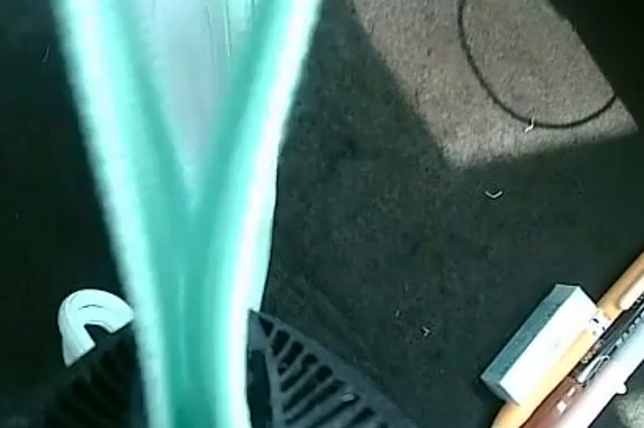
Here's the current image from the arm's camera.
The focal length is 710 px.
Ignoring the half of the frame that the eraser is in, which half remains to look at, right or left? left
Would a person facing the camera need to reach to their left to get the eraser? yes
